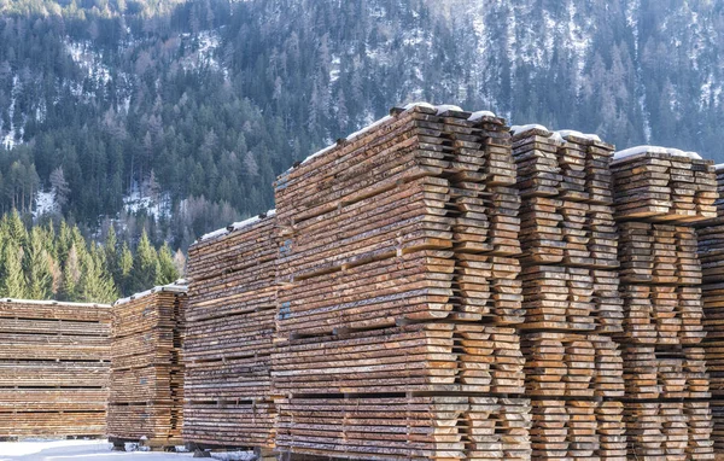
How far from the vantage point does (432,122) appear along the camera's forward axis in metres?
11.1

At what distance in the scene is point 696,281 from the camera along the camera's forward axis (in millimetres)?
12445

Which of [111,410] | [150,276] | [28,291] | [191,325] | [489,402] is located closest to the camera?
[489,402]

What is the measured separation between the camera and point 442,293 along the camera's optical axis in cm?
1063

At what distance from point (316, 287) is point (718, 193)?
6.46 metres

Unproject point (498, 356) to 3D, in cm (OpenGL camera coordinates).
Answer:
(178, -164, -1100)

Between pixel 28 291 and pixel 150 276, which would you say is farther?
pixel 150 276

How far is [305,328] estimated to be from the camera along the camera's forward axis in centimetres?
1331

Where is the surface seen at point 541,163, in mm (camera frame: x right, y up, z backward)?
(2448, 915, -11570)

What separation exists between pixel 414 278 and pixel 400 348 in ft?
3.17

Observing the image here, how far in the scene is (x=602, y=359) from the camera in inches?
459

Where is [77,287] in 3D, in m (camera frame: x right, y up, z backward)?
(-23.91, -4.82, -71.25)

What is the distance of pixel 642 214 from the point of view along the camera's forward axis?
11914mm

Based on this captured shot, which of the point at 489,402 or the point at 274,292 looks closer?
the point at 489,402

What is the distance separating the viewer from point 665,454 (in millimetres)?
11875

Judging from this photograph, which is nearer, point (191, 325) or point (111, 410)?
point (191, 325)

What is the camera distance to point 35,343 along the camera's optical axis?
28172 millimetres

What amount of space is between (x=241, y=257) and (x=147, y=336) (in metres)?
5.93

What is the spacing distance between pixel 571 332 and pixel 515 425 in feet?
5.43

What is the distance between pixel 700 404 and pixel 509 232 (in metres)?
4.04

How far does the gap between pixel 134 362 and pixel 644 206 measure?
16.2 meters

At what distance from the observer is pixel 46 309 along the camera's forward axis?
28.6 meters

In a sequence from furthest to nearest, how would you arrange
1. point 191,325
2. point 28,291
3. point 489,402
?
1. point 28,291
2. point 191,325
3. point 489,402
